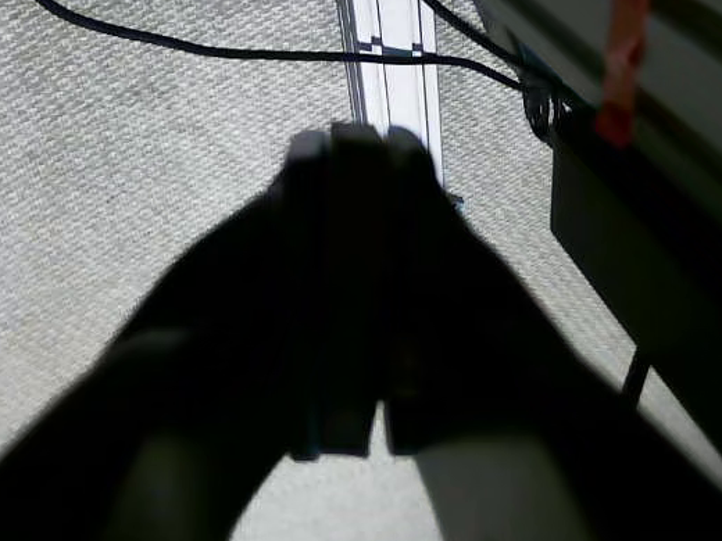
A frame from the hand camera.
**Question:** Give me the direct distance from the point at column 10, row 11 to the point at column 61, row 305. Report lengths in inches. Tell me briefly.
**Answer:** My estimate is 8.3 inches.

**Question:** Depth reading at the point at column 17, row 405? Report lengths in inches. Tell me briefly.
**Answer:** Roughly 23.0 inches.

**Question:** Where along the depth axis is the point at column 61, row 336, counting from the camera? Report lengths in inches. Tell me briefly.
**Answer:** It's about 21.7 inches away.

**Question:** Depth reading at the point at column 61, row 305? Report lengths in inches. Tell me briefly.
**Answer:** The depth is 21.0 inches.

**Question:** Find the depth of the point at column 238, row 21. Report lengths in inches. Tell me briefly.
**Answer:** I'd estimate 17.3 inches.

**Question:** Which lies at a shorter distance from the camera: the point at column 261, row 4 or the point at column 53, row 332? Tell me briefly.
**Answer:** It's the point at column 261, row 4.

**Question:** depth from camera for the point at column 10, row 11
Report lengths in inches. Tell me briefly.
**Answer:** It's 16.2 inches away.

